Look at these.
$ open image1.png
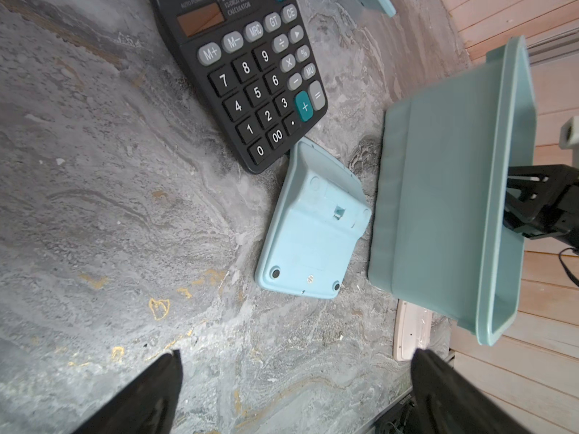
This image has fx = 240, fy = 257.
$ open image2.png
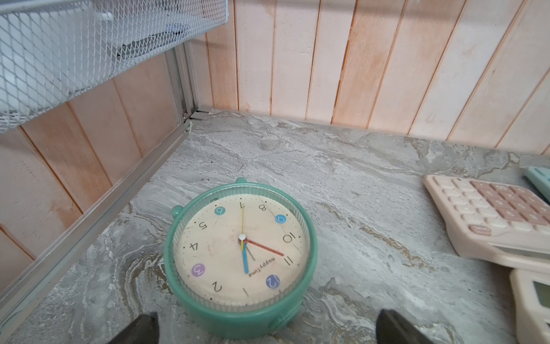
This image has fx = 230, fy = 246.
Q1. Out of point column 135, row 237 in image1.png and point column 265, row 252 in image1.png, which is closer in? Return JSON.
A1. {"estimate": "point column 135, row 237 in image1.png"}

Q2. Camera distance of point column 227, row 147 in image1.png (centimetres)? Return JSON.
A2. {"estimate_cm": 19.9}

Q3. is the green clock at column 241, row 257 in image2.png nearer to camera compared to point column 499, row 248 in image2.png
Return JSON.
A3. {"estimate": true}

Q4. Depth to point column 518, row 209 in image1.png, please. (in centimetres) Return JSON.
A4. {"estimate_cm": 27.7}

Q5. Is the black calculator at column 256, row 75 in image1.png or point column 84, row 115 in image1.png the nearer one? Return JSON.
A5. {"estimate": "point column 84, row 115 in image1.png"}

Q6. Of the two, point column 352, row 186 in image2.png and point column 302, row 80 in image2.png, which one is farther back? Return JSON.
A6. {"estimate": "point column 302, row 80 in image2.png"}

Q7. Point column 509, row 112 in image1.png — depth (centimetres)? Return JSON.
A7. {"estimate_cm": 21.6}

